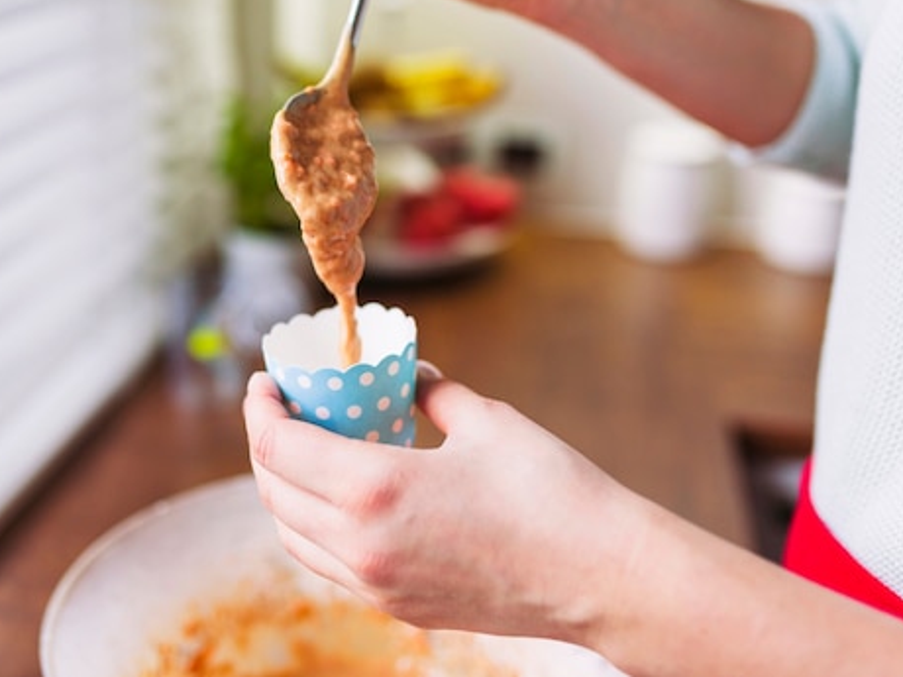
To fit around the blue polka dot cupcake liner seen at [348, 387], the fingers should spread 0.068m.
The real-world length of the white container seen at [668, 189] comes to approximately 0.115m.
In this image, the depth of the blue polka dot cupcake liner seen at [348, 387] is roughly 0.727m.
